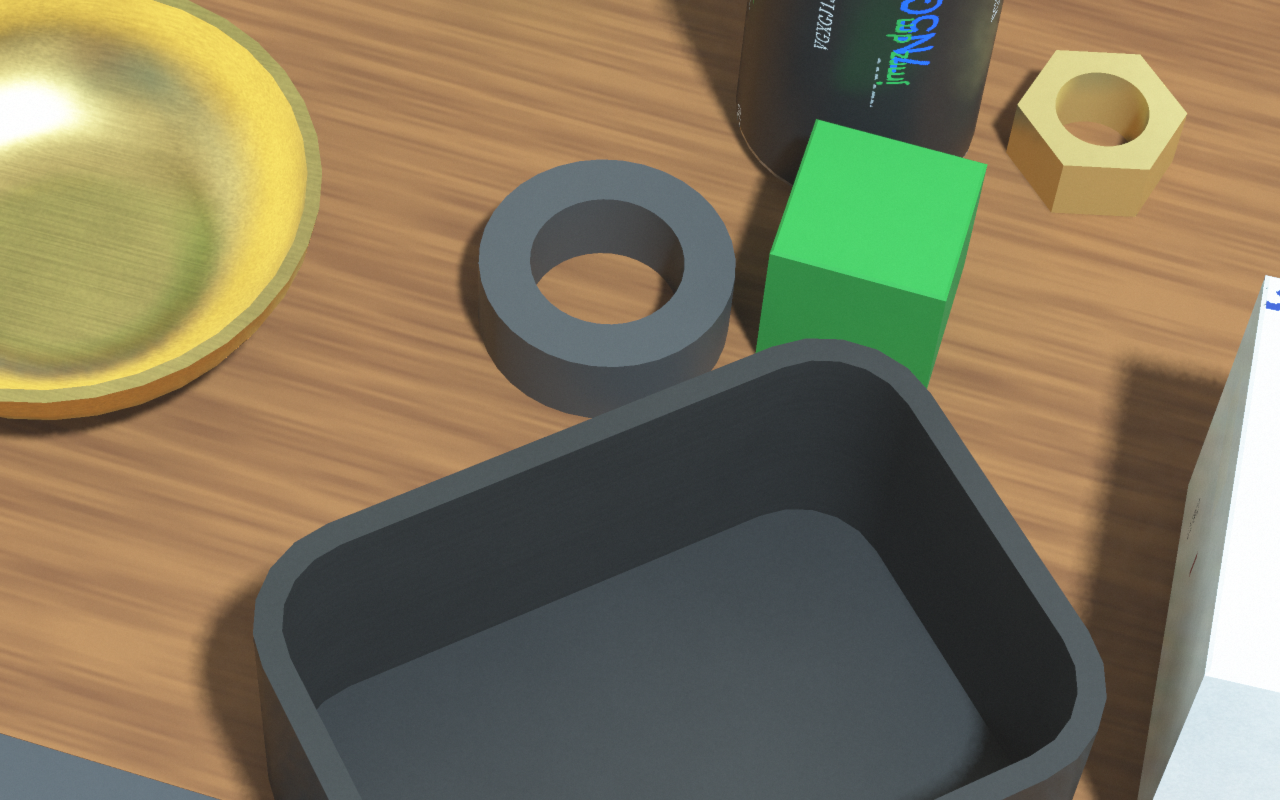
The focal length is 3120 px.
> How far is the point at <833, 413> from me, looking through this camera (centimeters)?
approximately 60.2 centimetres
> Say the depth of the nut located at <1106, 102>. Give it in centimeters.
approximately 68.9 centimetres
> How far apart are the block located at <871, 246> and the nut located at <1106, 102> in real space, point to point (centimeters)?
approximately 9.1 centimetres
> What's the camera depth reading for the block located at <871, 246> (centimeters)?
approximately 62.8 centimetres
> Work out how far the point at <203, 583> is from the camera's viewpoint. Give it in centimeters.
approximately 61.9 centimetres
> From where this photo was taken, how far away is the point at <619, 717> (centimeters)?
approximately 60.3 centimetres
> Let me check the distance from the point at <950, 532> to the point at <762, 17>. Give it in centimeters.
approximately 12.5 centimetres
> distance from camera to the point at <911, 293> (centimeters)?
approximately 62.3 centimetres
